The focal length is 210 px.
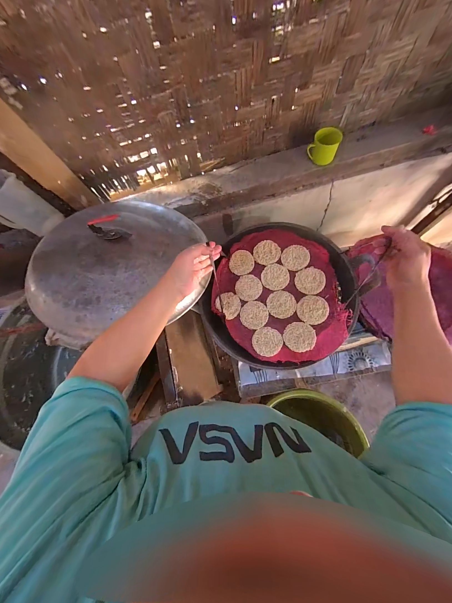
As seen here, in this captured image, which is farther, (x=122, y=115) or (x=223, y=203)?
(x=223, y=203)

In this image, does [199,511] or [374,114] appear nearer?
[199,511]

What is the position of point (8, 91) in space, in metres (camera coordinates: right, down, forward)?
(-0.452, -0.435, 0.446)

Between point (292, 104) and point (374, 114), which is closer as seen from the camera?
point (292, 104)

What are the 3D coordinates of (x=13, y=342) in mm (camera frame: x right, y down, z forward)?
(-578, 111, 583)

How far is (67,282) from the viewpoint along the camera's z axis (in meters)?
0.46

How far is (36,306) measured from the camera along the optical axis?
1.522 feet

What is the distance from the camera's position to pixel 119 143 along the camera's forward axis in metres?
0.60

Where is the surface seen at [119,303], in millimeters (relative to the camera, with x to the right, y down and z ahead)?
(-224, 4, 451)

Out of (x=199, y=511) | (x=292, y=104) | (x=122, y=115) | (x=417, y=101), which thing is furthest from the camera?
(x=417, y=101)

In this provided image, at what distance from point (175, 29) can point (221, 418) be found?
0.74m

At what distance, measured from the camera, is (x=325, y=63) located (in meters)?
0.53

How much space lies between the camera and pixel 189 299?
509 millimetres

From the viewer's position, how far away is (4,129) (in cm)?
43.3

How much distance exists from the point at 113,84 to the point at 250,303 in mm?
610

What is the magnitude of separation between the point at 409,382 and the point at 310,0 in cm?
74.8

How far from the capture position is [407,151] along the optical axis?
2.279 feet

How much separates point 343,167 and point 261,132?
286 millimetres

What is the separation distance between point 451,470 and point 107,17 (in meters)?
0.85

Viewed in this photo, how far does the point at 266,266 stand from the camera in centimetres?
65.6

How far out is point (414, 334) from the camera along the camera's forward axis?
34.6 cm

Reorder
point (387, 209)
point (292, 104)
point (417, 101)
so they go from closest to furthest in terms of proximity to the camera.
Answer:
1. point (292, 104)
2. point (417, 101)
3. point (387, 209)

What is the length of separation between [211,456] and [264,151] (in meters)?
0.84
